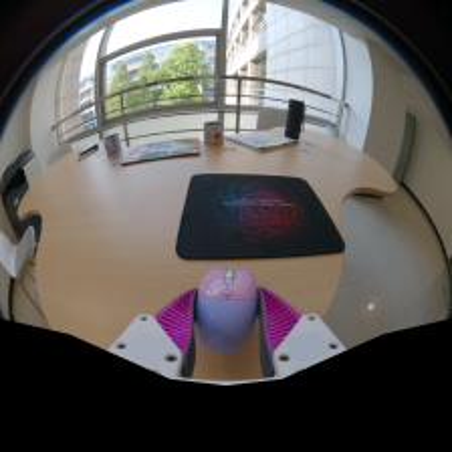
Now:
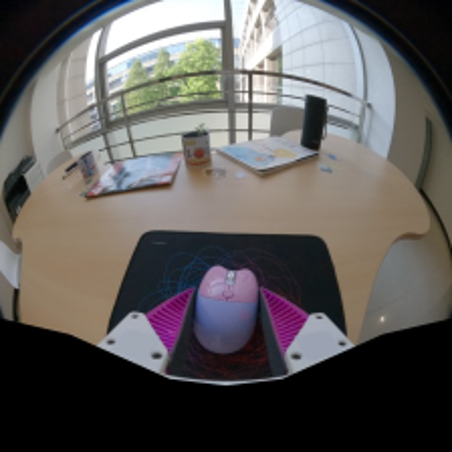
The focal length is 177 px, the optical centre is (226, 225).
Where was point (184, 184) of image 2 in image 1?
[209, 154]
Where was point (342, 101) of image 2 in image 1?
[321, 103]
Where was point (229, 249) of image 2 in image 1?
[251, 180]
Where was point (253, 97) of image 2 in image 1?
[241, 100]
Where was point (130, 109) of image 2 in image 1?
[126, 109]
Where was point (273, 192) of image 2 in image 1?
[270, 160]
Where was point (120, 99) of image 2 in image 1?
[118, 98]
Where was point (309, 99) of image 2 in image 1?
[291, 103]
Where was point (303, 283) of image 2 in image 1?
[297, 195]
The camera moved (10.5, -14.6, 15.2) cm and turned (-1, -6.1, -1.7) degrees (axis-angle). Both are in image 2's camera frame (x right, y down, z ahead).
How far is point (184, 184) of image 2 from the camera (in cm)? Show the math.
In image 1: (209, 154)
Lens distortion: small
Corrected for the turn = (209, 154) rotated by (1, 6.1, 1.7) degrees = (230, 150)
Shift in x = 230 − 184 = 46 px
Pixels from centre = 230 − 226 = 4 px
Depth = (focal length × move right − pixels from centre × move ahead) ÷ shift = (177 × 10.5 − 4 × 15.2) ÷ 46 = (1858.5 − 60.8) ÷ 46 = 1797.7 ÷ 46 = 39.1 cm
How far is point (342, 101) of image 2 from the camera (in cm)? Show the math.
In image 1: (321, 103)
Lens distortion: too large to triangulate
Depth by eye ≈ 119.4 cm
